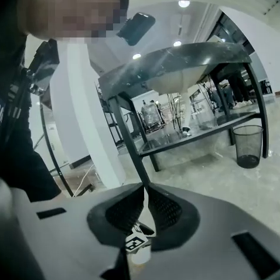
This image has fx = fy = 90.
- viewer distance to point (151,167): 91.7 centimetres
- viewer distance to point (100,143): 82.4 centimetres
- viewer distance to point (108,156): 85.1 centimetres
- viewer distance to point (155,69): 34.1 centimetres
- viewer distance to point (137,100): 563.1 centimetres
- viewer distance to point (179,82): 48.1 centimetres
